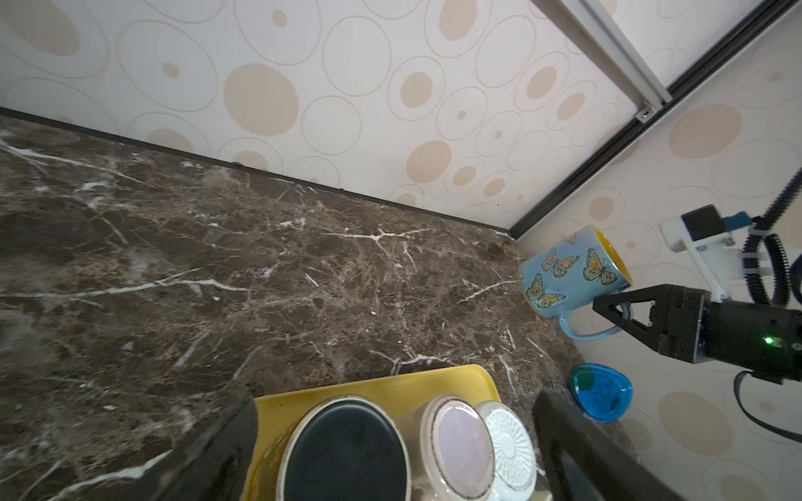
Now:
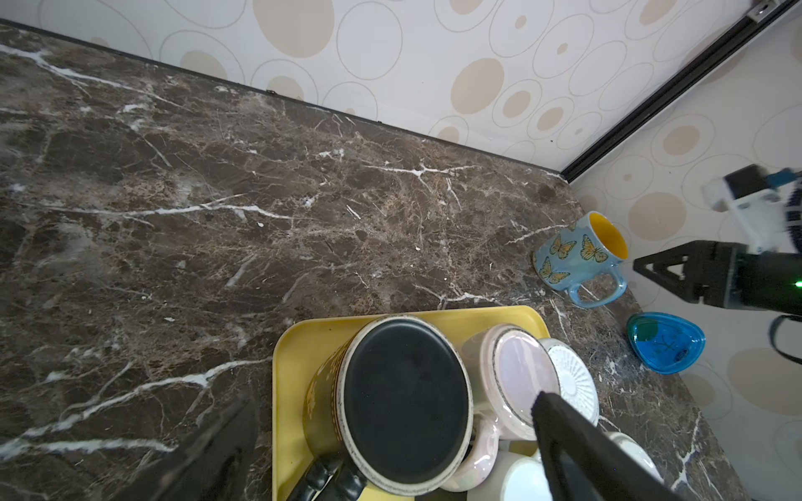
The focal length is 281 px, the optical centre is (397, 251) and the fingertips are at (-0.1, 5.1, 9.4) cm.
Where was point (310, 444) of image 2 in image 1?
out of view
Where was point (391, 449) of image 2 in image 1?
out of view
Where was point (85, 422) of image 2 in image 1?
out of view
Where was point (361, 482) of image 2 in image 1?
out of view
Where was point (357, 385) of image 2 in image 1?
[299, 474]
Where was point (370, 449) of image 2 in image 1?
out of view
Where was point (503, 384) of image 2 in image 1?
[440, 458]
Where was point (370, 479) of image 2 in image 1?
out of view
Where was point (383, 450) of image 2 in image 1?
out of view
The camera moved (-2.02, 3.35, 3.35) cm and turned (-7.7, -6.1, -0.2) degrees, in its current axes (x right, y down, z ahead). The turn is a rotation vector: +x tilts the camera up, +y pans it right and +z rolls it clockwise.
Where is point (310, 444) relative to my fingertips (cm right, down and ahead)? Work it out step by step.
In image 1: out of view, so can't triangulate
Depth: about 23.5 cm
Right of the camera: about -7.3 cm
Down from the camera: about 15.1 cm
Offset = (right, down, depth) - fingertips = (-7.3, 15.1, 23.5) - (-0.1, 5.1, 9.4) = (-7.2, 10.0, 14.1) cm
Between the fingers? no
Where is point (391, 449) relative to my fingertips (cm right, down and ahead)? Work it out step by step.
In image 1: out of view, so can't triangulate
Depth: about 16.8 cm
Right of the camera: about -0.4 cm
Down from the camera: about 11.1 cm
Offset = (right, down, depth) - fingertips = (-0.4, 11.1, 16.8) - (-0.1, 5.1, 9.4) = (-0.3, 6.0, 7.4) cm
Between the fingers? no
